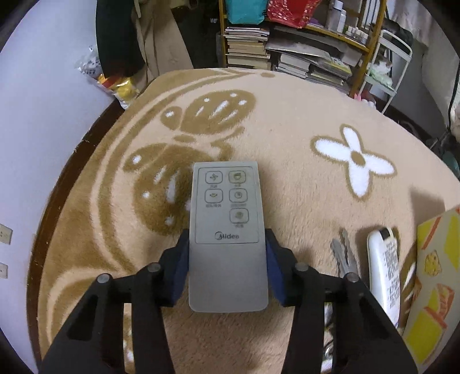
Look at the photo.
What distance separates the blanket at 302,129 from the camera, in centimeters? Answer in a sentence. The distance from the camera to the blanket at 302,129 is 17.1 centimeters.
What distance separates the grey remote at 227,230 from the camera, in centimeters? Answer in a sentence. The distance from the camera to the grey remote at 227,230 is 11.4 centimeters.
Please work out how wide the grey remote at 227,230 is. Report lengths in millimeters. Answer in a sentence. The grey remote at 227,230 is approximately 50 millimeters in width.
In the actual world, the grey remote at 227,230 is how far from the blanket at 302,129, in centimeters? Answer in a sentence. The actual distance between the grey remote at 227,230 and the blanket at 302,129 is close to 13.4 centimeters.
